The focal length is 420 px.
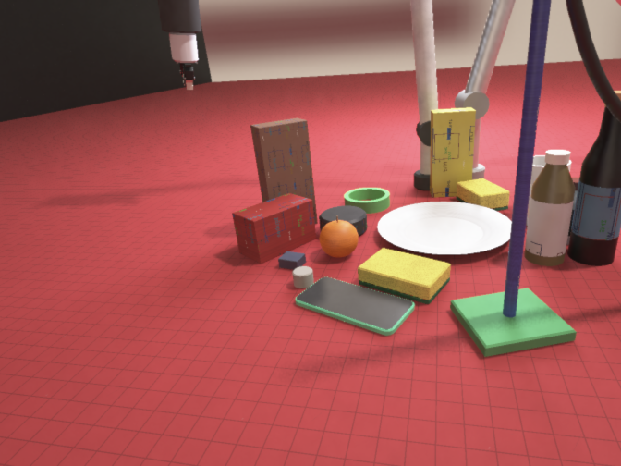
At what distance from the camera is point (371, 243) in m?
0.71

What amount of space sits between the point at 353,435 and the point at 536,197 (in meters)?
0.40

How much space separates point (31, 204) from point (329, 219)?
81.1 centimetres

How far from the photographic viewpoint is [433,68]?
83.3 cm

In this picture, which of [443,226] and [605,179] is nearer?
[605,179]

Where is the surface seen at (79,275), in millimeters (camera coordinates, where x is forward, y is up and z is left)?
(711, -68, 366)

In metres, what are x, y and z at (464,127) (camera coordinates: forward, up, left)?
(0.812, 0.209, -0.304)

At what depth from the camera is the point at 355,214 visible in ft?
2.42

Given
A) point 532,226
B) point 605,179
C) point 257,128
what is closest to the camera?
point 605,179

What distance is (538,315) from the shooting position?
0.46 m

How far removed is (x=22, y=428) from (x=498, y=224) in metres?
0.68

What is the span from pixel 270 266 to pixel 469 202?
0.41 meters

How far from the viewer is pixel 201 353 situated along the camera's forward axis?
1.613ft

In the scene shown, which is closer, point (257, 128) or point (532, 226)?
point (532, 226)

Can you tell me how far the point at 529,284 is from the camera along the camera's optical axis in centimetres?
54.1

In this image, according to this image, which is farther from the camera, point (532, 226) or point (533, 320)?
point (532, 226)

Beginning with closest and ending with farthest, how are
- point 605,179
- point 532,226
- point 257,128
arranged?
point 605,179 → point 532,226 → point 257,128

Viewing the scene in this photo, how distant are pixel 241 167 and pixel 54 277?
0.64m

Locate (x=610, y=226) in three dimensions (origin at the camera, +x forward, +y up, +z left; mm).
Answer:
(537, 8, -404)

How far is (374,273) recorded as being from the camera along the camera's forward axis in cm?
56.2

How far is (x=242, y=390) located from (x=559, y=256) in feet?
1.51

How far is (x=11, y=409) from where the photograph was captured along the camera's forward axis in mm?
448

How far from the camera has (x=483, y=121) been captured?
1.60 m
